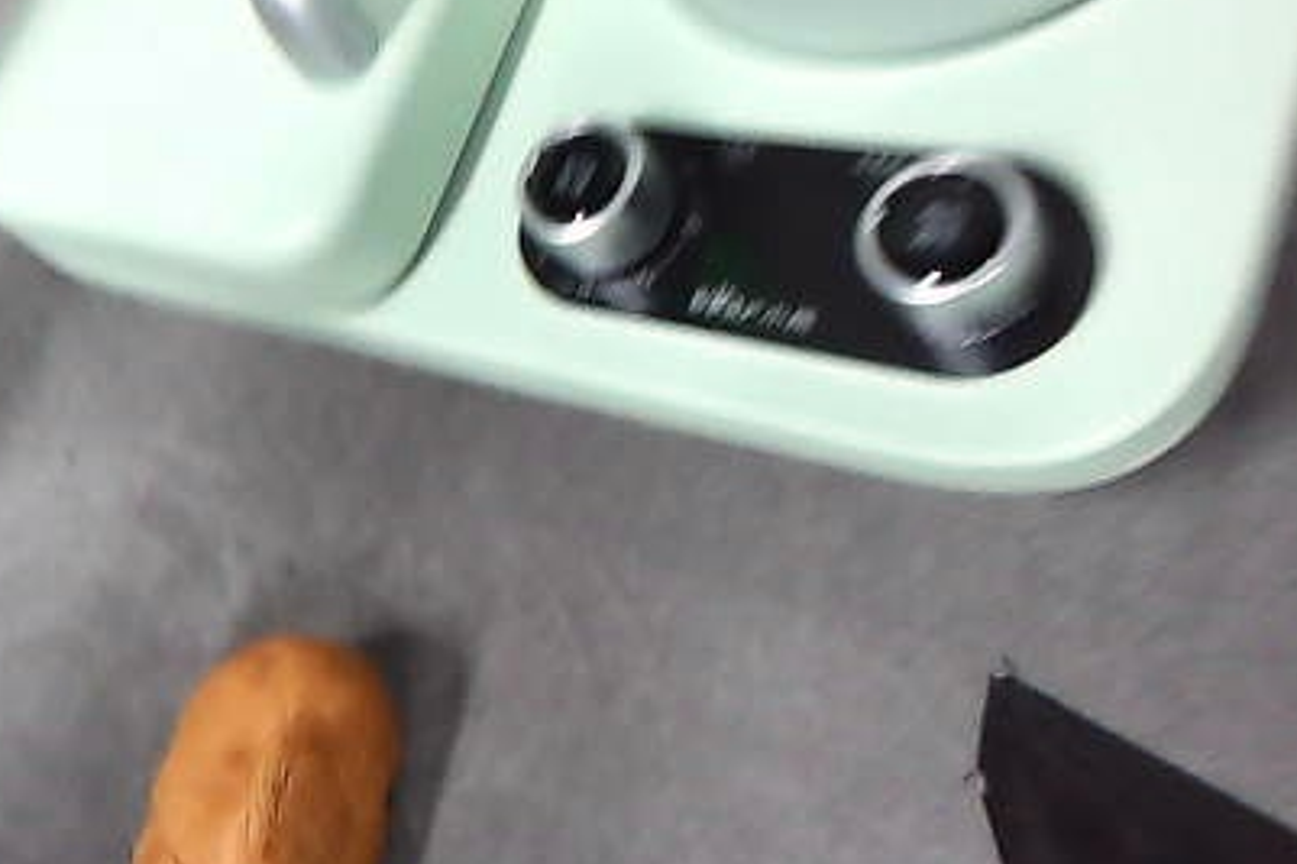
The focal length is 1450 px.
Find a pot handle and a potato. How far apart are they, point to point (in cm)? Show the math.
Pot handle: at (305, 8), depth ~ 35.2 cm
Potato: at (263, 839), depth ~ 34.5 cm
Gap across the image ~ 19.9 cm
Depth gap = 35.2 - 34.5 = 0.7 cm
Straight-line distance = sqrt(gap across the image**2 + depth gap**2) = sqrt(19.9**2 + 0.7**2) = 19.9 cm
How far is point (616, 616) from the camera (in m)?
0.371
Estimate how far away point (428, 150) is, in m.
0.368
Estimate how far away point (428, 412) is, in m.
0.427
